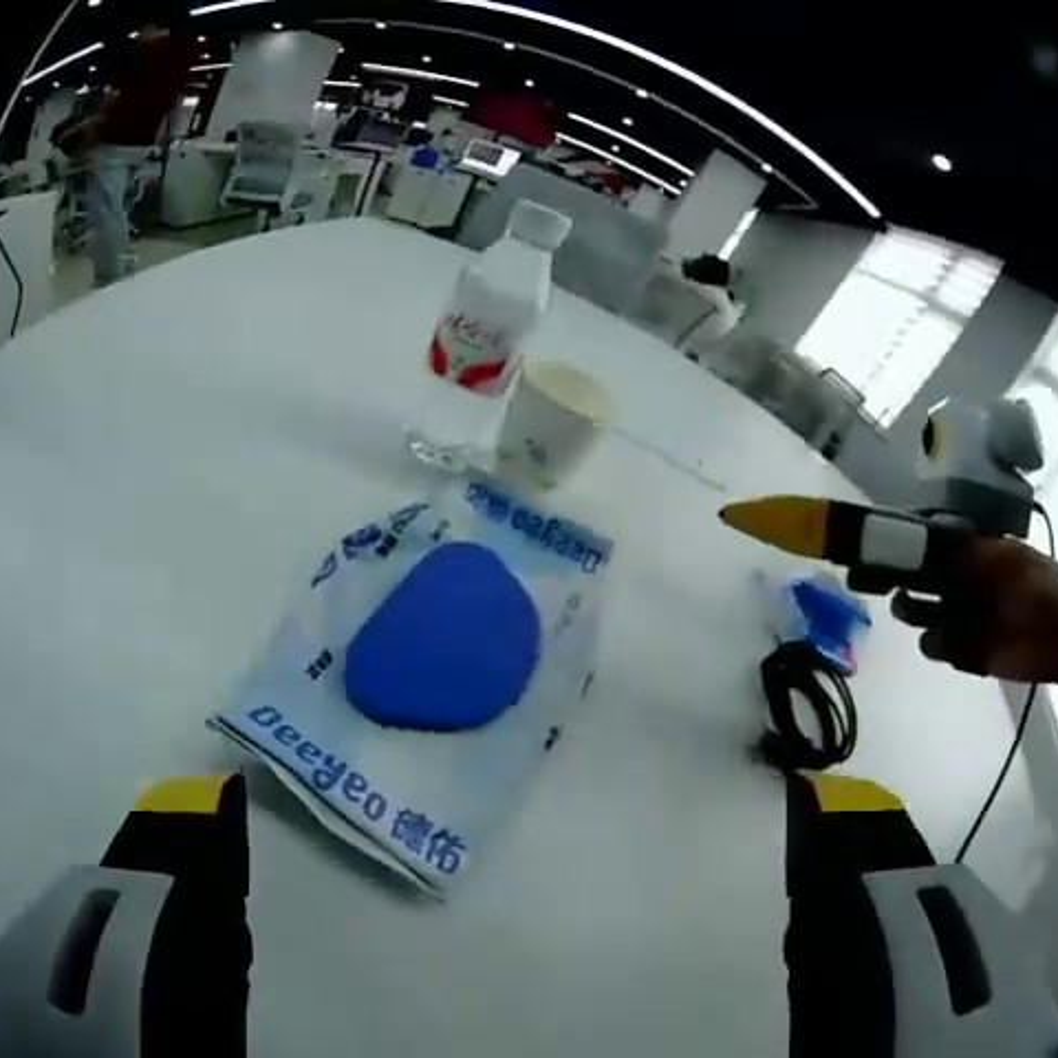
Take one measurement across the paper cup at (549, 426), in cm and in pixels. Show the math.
Physical span ≈ 5.9 cm
Opposite edges: (505, 412), (595, 442)
Apparent span = √((595 - 505)² + (442 - 412)²) = 95 px
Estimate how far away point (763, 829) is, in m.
0.21
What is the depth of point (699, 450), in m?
0.53
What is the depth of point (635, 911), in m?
0.16
